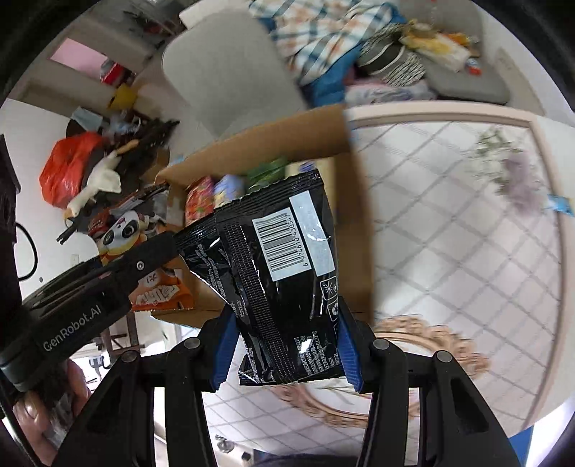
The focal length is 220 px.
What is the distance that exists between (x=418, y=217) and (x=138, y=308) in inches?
13.47

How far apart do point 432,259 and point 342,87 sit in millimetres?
688

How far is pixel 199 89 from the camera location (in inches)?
22.87

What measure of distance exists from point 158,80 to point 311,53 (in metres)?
2.733

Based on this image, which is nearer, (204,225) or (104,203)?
(204,225)

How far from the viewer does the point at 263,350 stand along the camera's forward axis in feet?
0.323

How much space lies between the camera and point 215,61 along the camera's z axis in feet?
1.588

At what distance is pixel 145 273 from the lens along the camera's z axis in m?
0.117

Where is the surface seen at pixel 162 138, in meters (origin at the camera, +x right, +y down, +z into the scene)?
(-1.015, -0.873, 1.477)

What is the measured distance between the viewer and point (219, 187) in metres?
0.354

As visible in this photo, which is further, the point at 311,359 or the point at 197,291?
the point at 197,291

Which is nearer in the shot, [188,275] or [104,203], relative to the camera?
[188,275]

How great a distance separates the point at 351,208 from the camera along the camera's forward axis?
0.968 feet

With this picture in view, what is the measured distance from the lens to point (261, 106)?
678mm

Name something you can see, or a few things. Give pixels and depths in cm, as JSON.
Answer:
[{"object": "black snack bag", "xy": [280, 287], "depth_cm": 9.6}]

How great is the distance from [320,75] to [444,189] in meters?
0.610

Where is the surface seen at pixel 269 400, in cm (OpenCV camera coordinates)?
(-2.8, 28.1, 32.4)

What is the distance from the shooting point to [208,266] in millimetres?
101
